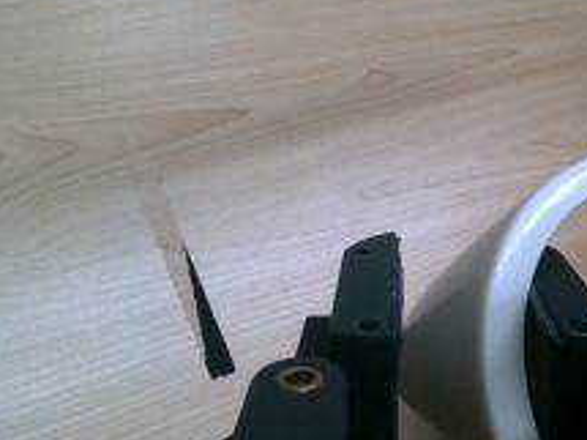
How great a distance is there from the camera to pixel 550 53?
0.353 metres

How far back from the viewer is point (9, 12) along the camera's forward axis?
0.264 metres

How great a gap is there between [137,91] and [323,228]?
96mm

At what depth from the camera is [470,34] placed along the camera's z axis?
0.338 meters

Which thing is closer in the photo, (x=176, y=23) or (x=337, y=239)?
(x=337, y=239)

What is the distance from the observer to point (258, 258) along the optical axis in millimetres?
250

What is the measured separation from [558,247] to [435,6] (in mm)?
155

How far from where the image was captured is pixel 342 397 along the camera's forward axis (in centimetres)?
6.8

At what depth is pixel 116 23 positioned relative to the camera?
27.6cm

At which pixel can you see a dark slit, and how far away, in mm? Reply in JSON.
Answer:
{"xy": [206, 321], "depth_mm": 235}

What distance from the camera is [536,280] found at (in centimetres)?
8.4

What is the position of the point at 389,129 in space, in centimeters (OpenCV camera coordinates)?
(4.8, -4.5, 29.4)

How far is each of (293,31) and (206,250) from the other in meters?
0.124

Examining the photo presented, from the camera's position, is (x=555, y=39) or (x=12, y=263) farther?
(x=555, y=39)

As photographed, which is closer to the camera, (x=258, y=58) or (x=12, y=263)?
(x=12, y=263)

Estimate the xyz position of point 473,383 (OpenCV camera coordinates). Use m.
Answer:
(0.024, 0.022, 0.076)

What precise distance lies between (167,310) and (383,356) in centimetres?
16.8

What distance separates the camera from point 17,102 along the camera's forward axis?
25.0 centimetres
